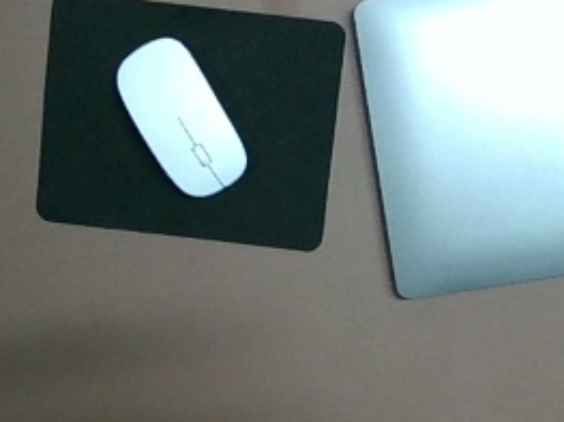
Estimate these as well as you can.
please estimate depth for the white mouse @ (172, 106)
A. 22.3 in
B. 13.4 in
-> A
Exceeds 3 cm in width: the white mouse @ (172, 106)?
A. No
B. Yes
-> B
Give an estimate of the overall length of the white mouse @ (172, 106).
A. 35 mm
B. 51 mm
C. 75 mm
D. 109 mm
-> D
